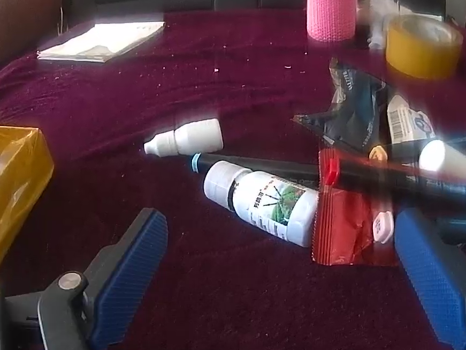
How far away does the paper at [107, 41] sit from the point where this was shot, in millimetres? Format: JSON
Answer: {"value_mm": 496}
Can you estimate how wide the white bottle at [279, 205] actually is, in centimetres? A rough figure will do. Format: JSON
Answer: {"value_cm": 3}
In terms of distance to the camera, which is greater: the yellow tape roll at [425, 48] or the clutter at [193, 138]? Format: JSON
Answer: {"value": "yellow tape roll"}
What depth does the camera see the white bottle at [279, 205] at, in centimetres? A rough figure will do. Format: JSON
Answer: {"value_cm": 18}
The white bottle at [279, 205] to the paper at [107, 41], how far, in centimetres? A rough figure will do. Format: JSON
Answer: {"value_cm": 47}
